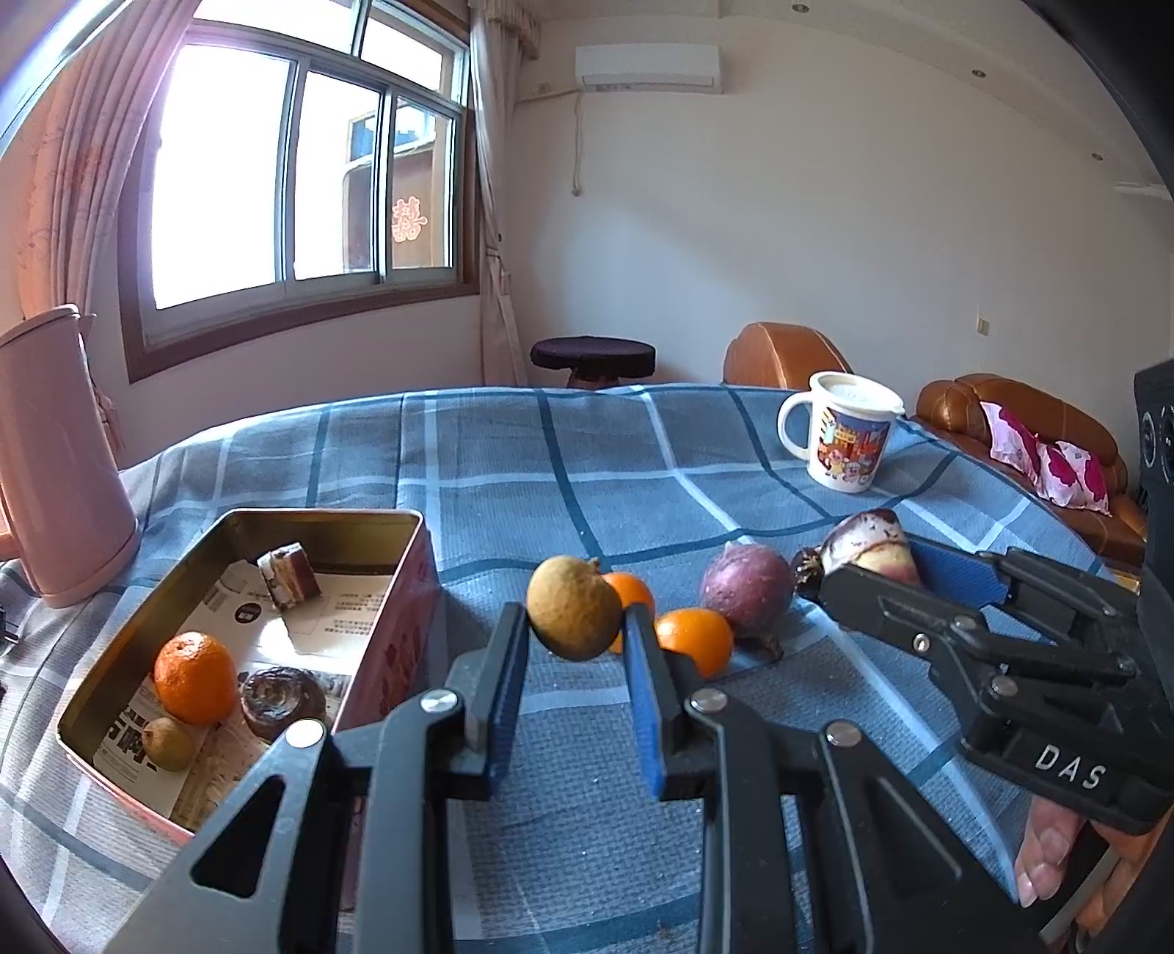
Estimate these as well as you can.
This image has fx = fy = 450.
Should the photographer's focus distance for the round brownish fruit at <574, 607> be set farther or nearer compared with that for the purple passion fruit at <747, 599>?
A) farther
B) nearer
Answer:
B)
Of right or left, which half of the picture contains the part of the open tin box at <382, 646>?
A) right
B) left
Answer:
B)
